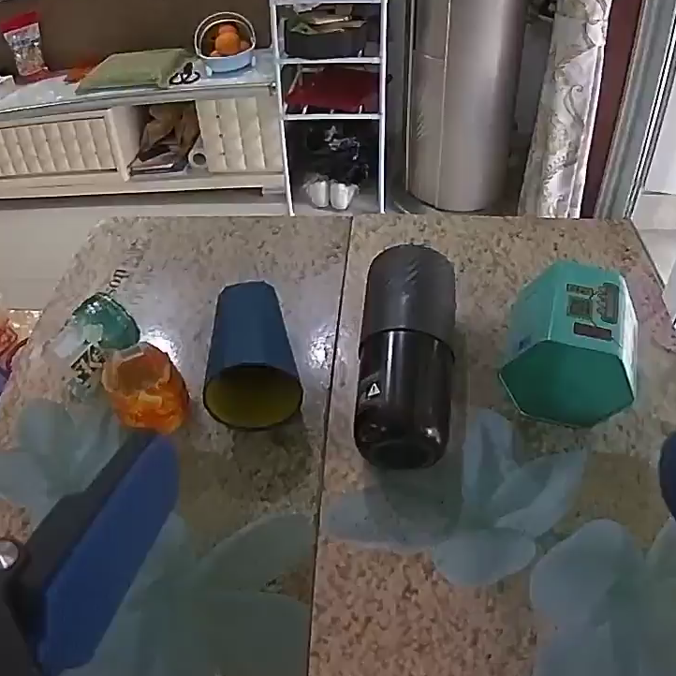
**Does a 100 mm opening suffice to grasp the black metal tumbler at pixel <404, 399> across its width? Answer yes or no.**
Yes.

**What's the distance from my viewpoint to the black metal tumbler at pixel <404, 399>?**
Close to 383 mm.

